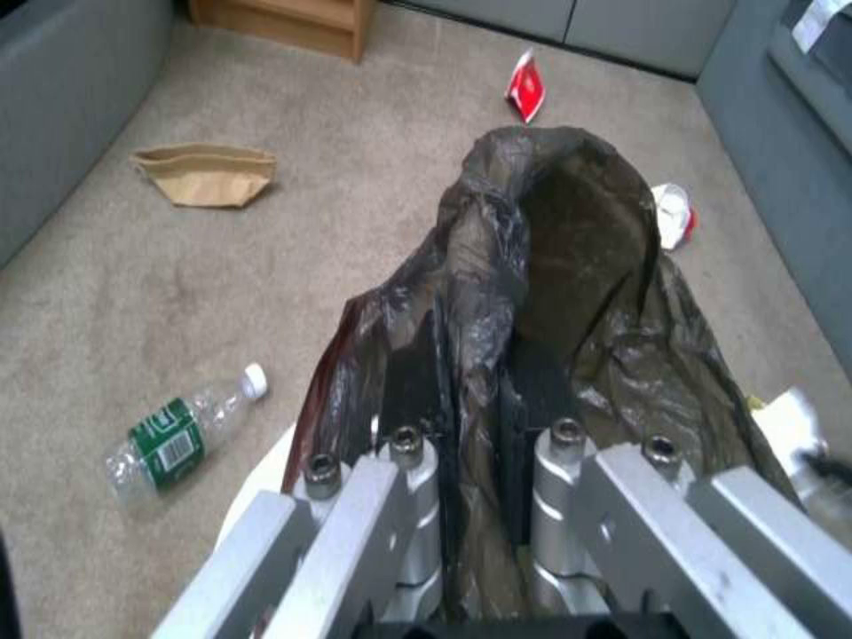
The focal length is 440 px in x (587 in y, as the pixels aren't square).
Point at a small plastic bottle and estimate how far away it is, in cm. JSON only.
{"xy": [167, 445], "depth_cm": 46.1}
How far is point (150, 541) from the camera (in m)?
0.468
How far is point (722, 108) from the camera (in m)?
1.151
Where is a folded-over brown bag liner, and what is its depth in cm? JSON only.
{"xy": [196, 174], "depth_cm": 72.9}
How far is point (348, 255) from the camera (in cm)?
72.7
